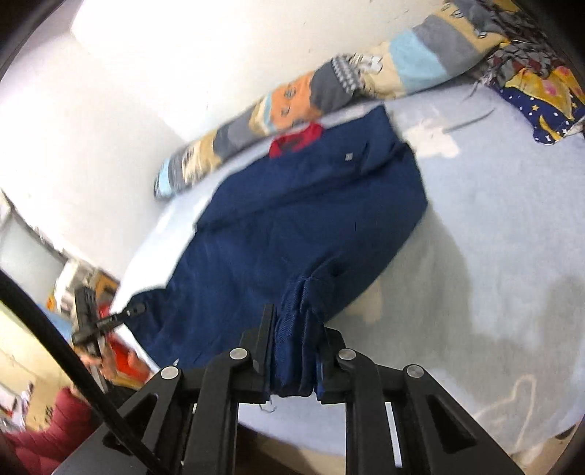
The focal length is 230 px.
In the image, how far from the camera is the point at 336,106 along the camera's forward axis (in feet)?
1.878

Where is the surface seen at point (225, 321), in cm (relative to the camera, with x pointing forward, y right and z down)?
(34.7, -10.1, 11.2)

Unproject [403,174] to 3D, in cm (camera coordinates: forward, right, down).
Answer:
(28.9, 17.1, -11.6)

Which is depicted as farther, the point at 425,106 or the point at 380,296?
the point at 425,106

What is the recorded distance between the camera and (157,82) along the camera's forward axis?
3.321 ft

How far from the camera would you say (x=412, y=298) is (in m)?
0.203

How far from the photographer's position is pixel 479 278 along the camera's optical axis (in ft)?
0.539

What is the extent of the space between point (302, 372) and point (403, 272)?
191 mm

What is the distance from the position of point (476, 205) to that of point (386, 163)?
0.163 meters

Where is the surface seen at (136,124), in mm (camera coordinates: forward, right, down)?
(1107, -1042, -885)

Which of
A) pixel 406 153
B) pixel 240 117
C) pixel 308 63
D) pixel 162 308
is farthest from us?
pixel 308 63

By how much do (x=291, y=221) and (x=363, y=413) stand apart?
34.5 centimetres

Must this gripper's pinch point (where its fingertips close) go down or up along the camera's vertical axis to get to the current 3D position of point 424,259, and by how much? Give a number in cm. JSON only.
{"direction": "up", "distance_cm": 2.9}

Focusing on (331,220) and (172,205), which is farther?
(172,205)

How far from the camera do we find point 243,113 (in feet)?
2.465

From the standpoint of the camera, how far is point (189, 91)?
1.097 m

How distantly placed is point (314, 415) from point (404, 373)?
0.601 ft

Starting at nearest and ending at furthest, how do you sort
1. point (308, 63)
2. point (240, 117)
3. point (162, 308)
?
1. point (162, 308)
2. point (240, 117)
3. point (308, 63)

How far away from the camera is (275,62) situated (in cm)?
89.5

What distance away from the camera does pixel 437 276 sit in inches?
7.77

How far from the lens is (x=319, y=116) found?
622 millimetres

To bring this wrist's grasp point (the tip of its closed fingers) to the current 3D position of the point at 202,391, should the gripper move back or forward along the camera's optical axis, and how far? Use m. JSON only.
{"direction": "back", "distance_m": 0.072}

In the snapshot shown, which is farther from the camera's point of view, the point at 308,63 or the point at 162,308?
the point at 308,63

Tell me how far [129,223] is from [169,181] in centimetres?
34.9

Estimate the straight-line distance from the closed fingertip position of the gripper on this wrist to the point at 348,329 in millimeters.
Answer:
127

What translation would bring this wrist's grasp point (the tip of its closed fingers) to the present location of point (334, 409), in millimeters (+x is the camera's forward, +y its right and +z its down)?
(59, 47, 124)

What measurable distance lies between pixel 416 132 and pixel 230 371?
0.448 metres
